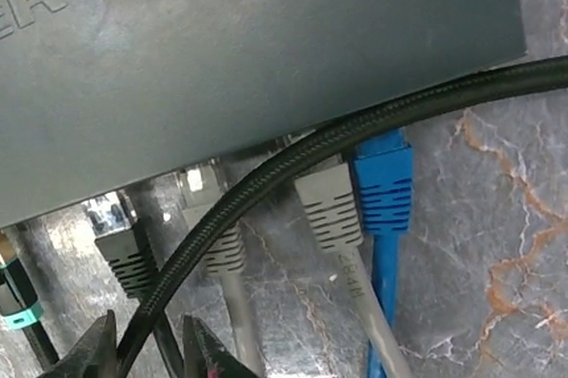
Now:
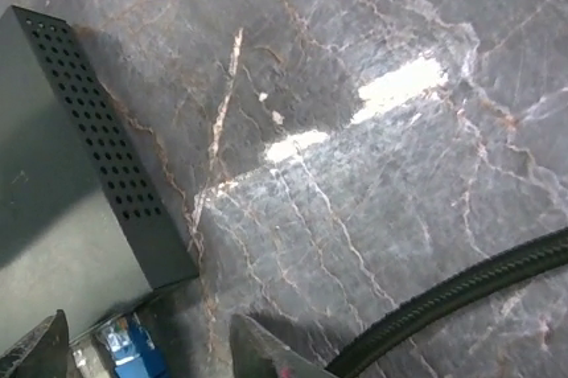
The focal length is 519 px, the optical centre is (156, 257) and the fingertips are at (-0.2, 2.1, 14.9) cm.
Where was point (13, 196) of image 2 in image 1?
out of view
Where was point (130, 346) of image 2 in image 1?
[393, 134]
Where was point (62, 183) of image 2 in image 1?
out of view
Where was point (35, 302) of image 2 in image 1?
[286, 50]
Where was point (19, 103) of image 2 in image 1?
out of view
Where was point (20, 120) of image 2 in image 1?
out of view
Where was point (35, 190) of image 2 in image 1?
out of view
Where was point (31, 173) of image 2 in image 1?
out of view
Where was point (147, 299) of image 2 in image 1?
[454, 82]
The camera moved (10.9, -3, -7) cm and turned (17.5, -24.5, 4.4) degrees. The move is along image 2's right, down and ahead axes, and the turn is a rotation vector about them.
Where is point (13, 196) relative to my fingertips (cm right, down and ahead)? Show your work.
Same point in image 1: out of view, so can't triangulate
Estimated depth ≈ 16.8 cm
Right of the camera = (x - centre x) × depth / focal length = (13 - 156) × 16.8 / 519 = -4.6 cm
Down from the camera = (y - centre y) × depth / focal length = (196 - 257) × 16.8 / 519 = -2.0 cm
Offset = (right, down, depth) - fingertips = (-4.6, -2.0, 16.8) - (-0.2, 2.1, 14.9) = (-4.4, -4.1, 1.9) cm
Is that point where the fingertips would close? no
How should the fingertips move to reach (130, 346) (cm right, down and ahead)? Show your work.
Same point in image 1: (393, 134)
Lens distortion: small
With the camera's turn undone = (393, 134) rotated by (-17.5, 24.5, -4.4) degrees = (726, 248)
Shift in x = 726 - 130 = 596 px
Pixels from centre = 726 - 156 = 570 px
Depth = (focal length × move right - pixels from centre × move ahead) / shift = (519 × 10.9 - 570 × (-7)) / 596 = (5657.1 - (-3990)) / 596 = 9647.1 / 596 = 16.2 cm
Right of the camera = (x - centre x) × depth / focal length = (130 - 156) × 16.2 / 519 = -0.8 cm
Down from the camera = (y - centre y) × depth / focal length = (346 - 257) × 16.2 / 519 = 2.8 cm
Offset = (right, down, depth) - fingertips = (-0.8, 2.8, 16.2) - (-0.2, 2.1, 14.9) = (-0.6, 0.7, 1.3) cm
Is that point where the fingertips would close? maybe
